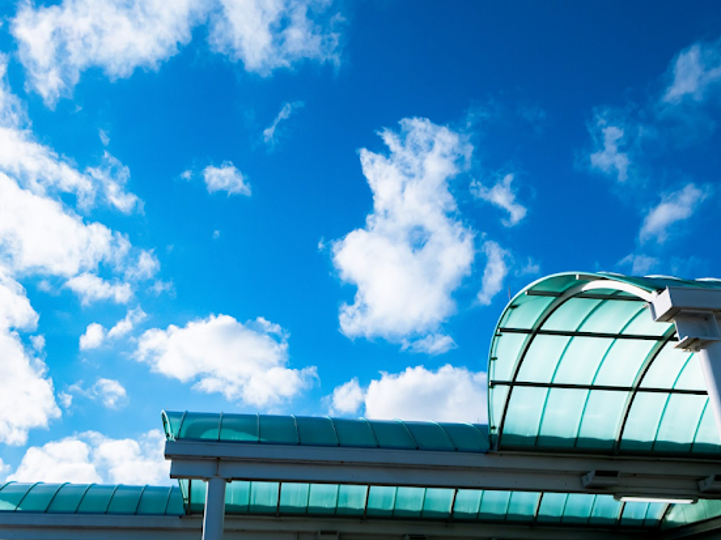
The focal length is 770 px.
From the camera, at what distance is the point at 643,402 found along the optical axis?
71.5 ft

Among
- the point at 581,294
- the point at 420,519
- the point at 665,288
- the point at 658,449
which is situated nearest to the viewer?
the point at 665,288

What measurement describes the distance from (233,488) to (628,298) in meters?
14.9

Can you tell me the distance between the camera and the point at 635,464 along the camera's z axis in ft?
77.1

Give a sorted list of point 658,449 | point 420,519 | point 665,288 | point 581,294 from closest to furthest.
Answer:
point 665,288 → point 581,294 → point 658,449 → point 420,519

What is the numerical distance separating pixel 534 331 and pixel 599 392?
11.2ft

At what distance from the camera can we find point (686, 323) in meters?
14.3

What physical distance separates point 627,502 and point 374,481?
1111cm

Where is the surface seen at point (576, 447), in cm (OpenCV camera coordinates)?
(607, 503, 2286)

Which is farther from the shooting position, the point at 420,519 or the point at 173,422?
the point at 420,519

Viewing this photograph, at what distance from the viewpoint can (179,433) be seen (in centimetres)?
2315

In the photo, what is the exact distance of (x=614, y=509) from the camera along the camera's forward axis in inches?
1187

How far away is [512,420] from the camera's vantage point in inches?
875

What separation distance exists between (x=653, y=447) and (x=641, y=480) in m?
1.34

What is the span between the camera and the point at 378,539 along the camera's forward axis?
2942 cm

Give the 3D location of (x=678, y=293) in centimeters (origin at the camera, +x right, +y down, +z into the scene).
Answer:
(559, 40, 1425)

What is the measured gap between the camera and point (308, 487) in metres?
26.6

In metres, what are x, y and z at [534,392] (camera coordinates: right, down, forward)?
(4.57, 3.24, 21.20)

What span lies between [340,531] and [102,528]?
9.14 meters

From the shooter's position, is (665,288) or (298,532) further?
(298,532)

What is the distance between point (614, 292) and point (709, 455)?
8925 millimetres

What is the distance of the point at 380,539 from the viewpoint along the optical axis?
29.4 metres

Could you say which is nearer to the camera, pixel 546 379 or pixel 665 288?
pixel 665 288
